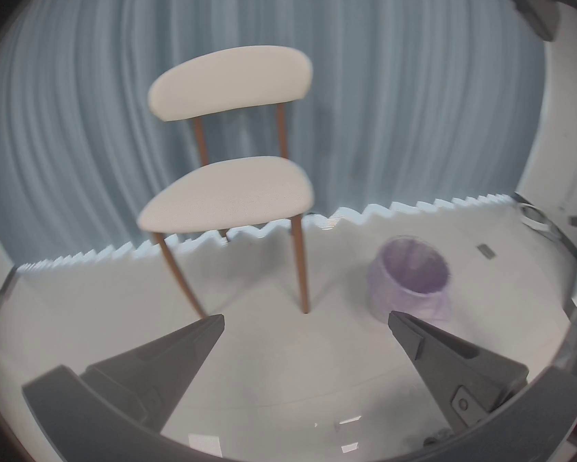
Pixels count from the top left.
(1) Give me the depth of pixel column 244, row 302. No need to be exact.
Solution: 67 cm
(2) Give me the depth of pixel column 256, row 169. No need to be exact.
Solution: 50 cm
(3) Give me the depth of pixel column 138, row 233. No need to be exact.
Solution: 89 cm
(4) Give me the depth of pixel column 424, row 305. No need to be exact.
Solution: 36 cm
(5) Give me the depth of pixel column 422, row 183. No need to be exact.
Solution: 89 cm
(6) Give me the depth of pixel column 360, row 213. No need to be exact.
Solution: 98 cm
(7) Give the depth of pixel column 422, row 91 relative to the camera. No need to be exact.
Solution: 54 cm
